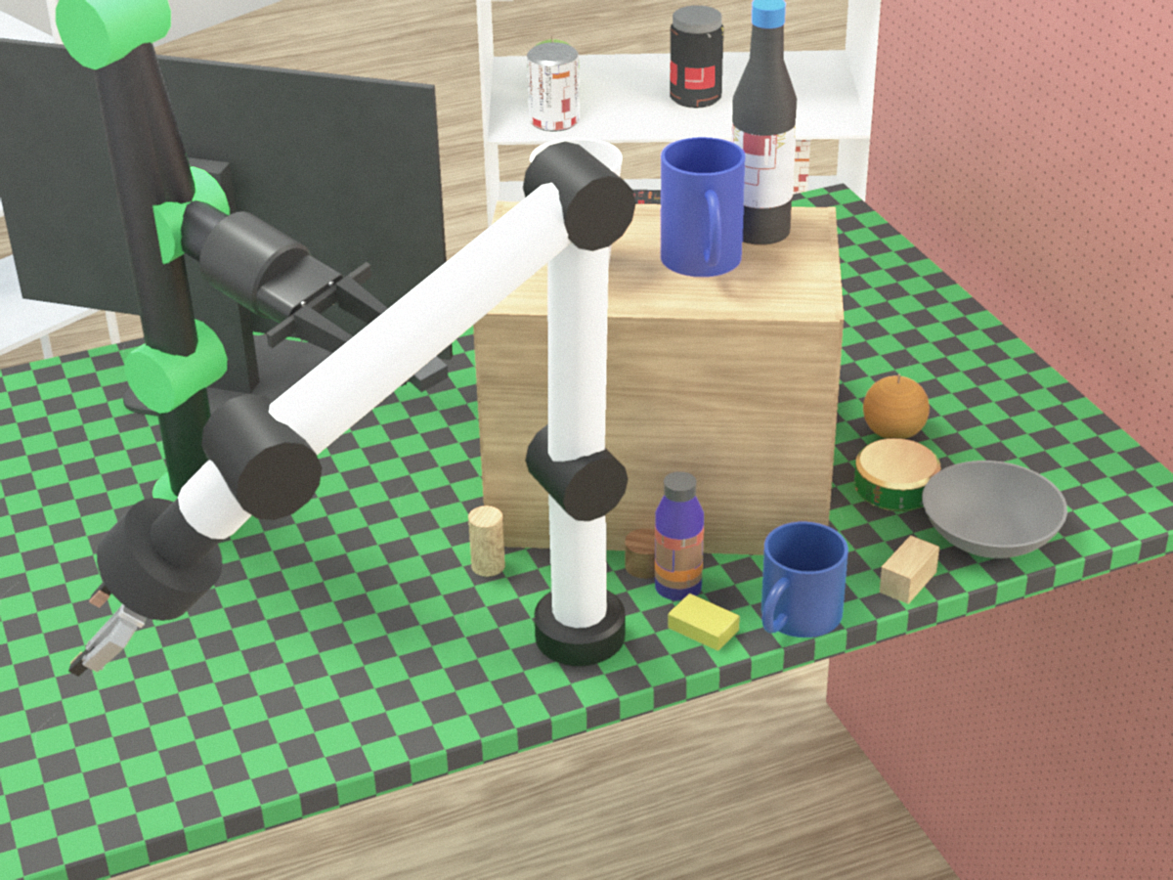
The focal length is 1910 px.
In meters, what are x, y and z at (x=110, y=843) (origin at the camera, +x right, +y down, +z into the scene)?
(-0.393, 0.333, 1.578)

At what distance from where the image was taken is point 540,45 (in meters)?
2.757

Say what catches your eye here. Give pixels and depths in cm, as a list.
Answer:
- cylinder [640, 553]: 182.8 cm
- block [909, 569]: 180.1 cm

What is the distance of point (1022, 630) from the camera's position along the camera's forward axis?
7.941ft

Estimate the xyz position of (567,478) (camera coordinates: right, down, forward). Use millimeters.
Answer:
(-16, 33, 1620)

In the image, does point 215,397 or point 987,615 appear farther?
point 987,615

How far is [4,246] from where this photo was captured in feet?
14.146

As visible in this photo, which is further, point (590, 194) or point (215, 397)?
point (215, 397)

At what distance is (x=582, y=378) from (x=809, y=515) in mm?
361

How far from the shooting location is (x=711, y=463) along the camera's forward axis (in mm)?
1812

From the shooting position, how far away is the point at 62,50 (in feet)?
6.362

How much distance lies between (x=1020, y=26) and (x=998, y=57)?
0.061 meters

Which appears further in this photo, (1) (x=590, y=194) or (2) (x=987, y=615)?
(2) (x=987, y=615)

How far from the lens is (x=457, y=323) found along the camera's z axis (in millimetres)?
1426

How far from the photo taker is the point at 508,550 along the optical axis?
188.4 cm

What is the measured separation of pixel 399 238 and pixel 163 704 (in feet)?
1.773

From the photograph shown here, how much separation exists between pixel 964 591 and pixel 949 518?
103 mm

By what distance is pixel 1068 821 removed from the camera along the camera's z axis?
2.428 metres
